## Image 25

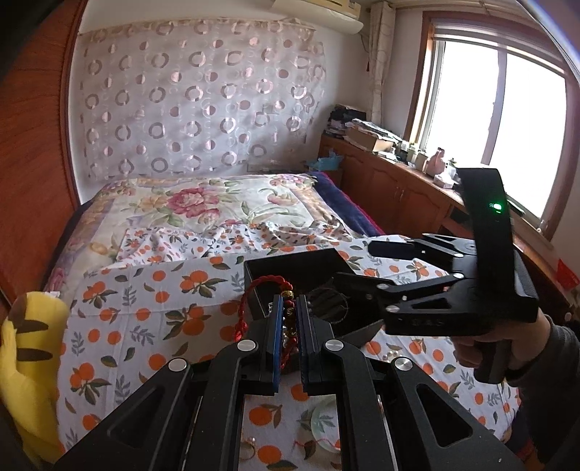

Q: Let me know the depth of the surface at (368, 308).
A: 251 millimeters
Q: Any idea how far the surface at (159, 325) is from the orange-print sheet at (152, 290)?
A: 62 millimeters
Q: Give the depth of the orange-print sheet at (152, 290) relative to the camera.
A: 265 millimeters
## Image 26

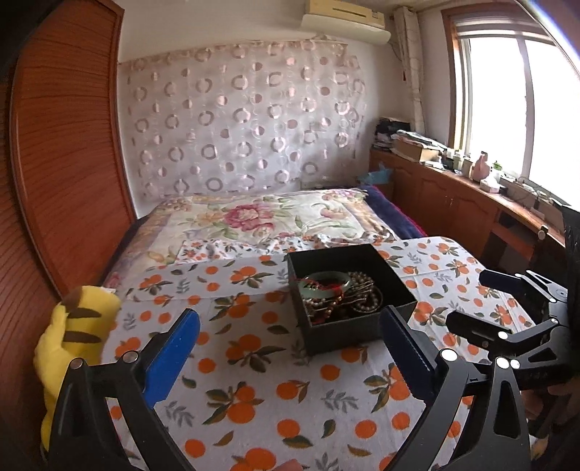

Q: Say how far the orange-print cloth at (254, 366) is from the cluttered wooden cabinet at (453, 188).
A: 1580 millimeters
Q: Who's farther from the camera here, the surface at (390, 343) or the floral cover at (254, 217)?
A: The floral cover at (254, 217)
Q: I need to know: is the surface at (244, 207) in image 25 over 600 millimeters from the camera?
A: Yes
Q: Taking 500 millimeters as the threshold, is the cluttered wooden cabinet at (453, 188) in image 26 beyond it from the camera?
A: Yes
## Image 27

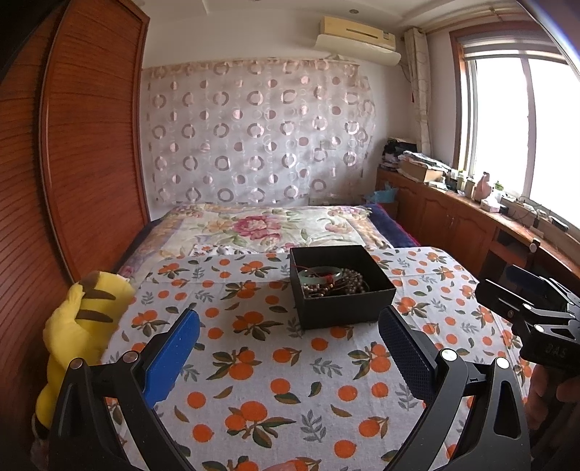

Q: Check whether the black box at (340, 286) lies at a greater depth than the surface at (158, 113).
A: No
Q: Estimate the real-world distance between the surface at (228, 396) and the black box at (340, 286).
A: 221 millimeters
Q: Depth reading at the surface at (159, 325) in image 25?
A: 225 millimeters
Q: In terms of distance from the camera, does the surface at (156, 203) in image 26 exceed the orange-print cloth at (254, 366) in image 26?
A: Yes
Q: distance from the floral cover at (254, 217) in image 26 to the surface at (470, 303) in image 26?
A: 1021 millimeters
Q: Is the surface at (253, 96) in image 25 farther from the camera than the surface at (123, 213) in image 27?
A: Yes
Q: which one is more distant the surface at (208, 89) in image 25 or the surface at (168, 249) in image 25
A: The surface at (208, 89) in image 25
